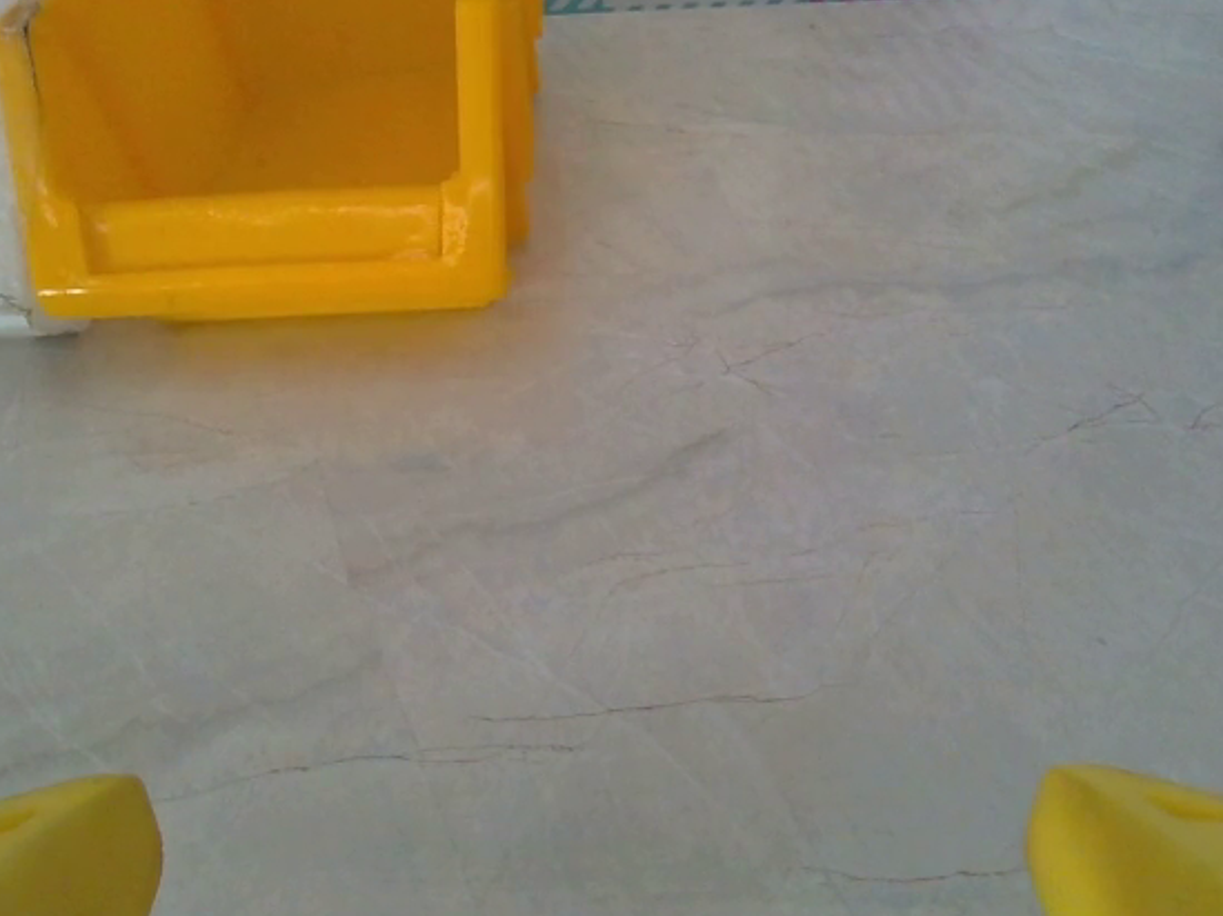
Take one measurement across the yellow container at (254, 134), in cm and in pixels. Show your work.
True size ≈ 12.7 cm
Edges: (7, 135), (532, 135)
Size in pixels = 532 - 7 = 525 px
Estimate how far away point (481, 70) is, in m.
0.201
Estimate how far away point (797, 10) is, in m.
0.359
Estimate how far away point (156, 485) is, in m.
0.217
